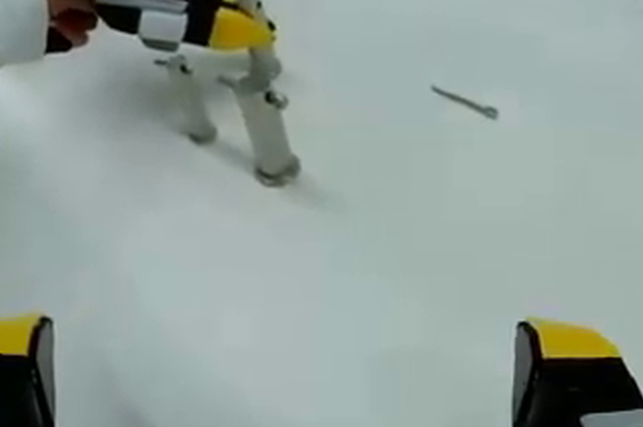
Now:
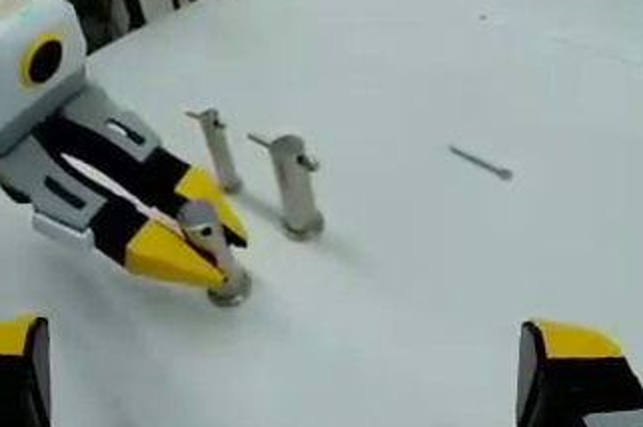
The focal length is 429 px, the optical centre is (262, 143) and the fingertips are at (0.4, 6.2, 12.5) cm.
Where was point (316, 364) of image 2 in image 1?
[294, 312]
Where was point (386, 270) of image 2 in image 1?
[365, 213]
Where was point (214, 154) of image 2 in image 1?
[184, 102]
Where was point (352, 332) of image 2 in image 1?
[331, 278]
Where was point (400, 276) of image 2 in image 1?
[380, 219]
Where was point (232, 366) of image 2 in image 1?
[209, 313]
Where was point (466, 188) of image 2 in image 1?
[448, 128]
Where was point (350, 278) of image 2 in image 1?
[327, 223]
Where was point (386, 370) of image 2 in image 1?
[367, 319]
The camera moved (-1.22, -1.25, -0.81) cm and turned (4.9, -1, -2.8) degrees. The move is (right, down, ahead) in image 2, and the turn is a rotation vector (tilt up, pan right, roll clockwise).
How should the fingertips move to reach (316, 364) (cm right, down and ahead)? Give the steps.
In image 1: (294, 312)
Lens distortion: too large to triangulate
Estimated depth ≈ 18.7 cm
Right of the camera ≈ 2.6 cm
Down from the camera ≈ 10.7 cm
From the fingertips = (right, down, depth) - fingertips = (2.6, 10.7, 18.7) - (0.4, 6.2, 12.5) = (2.2, 4.5, 6.2) cm
Between the fingers? no
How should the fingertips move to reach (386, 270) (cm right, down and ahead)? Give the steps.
In image 1: (365, 213)
Lens distortion: too large to triangulate
Estimated depth ≈ 22.3 cm
Right of the camera ≈ 6.8 cm
Down from the camera ≈ 7.0 cm
From the fingertips = (right, down, depth) - fingertips = (6.8, 7.0, 22.3) - (0.4, 6.2, 12.5) = (6.4, 0.8, 9.8) cm
Between the fingers? no
